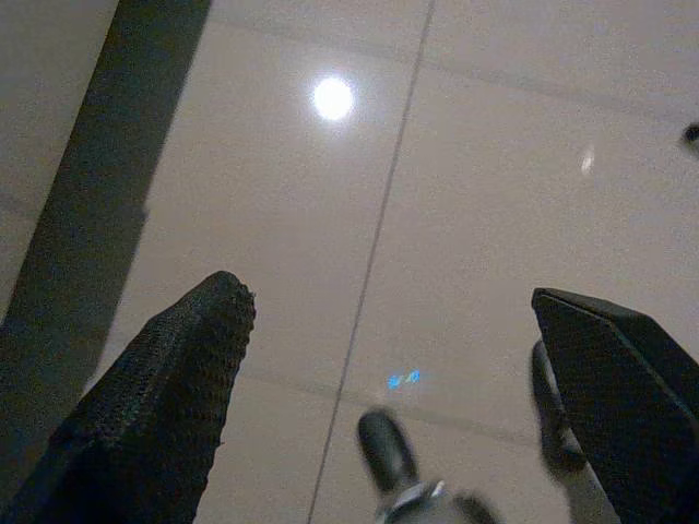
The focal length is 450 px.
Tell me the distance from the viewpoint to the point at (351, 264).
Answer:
The distance between the lens and the point at (351, 264) is 741mm.
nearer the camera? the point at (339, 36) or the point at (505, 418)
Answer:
Depth-wise, of the point at (339, 36) and the point at (505, 418), the nearer is the point at (505, 418).
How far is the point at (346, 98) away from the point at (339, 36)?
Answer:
The segment joining the point at (346, 98) and the point at (339, 36) has a length of 123mm.
